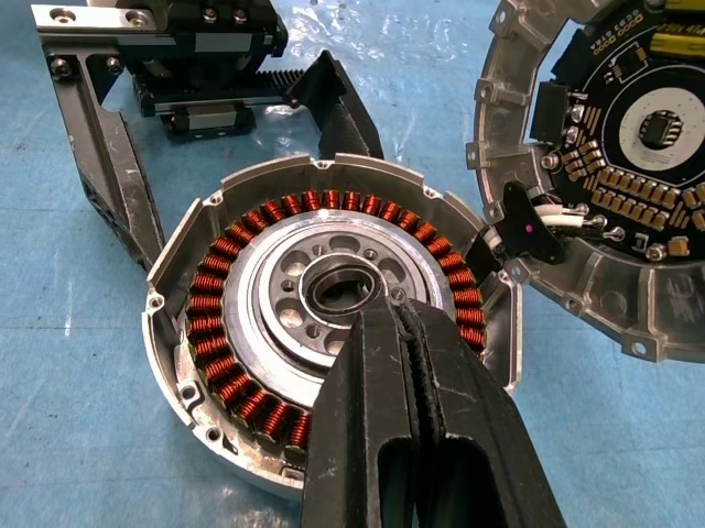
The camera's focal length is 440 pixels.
- Find the distance between point (212,143) and the camera. (Unit: cm) Number only.
= 19.1
- Find the depth of point (489,99). (Unit: cm) Number only.
= 12.2
- What's the camera depth reading for point (208,405)? (Unit: cm) Number only.
= 10.4
- what depth is point (281,493) at
(Unit: cm) Number only.
= 10.3
- Please compute the straight-line distance between point (281,493) and point (489,99). (Unit: cm) Number only.
= 11.7
- What distance separates point (440,26) from the camera? (Unit: cm) Number only.
= 28.7
- Taking depth into account, what's the distance between point (212,143) and point (440,26)? (Unit: cm) Number only.
= 18.7
